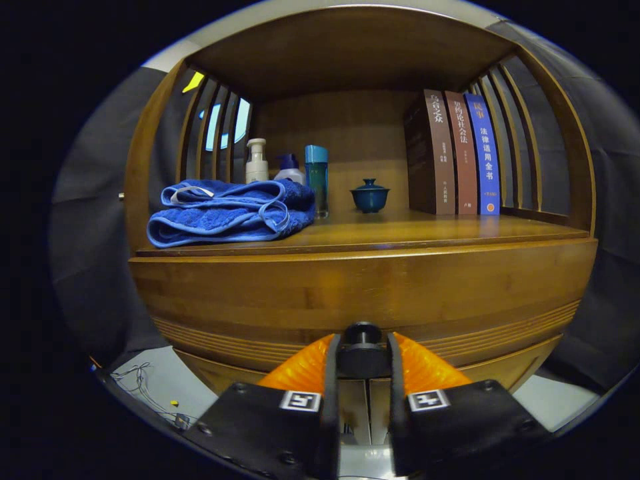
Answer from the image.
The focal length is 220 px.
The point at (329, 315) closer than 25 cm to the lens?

yep

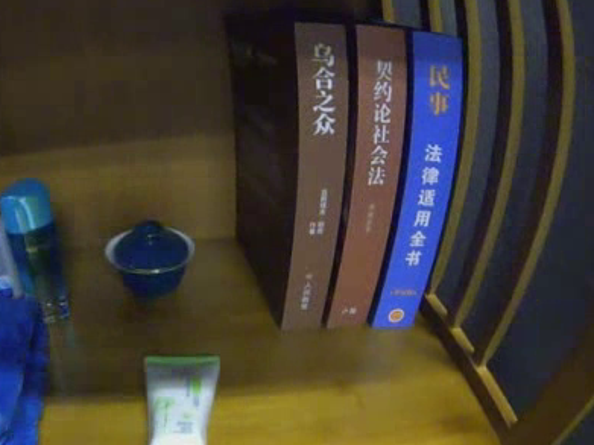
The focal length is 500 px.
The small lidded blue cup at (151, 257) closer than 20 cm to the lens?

nope

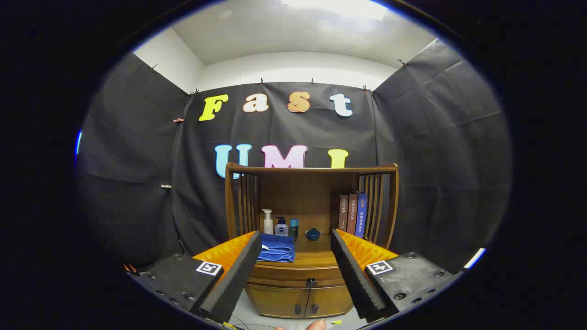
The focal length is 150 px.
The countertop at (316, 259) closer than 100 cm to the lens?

yep

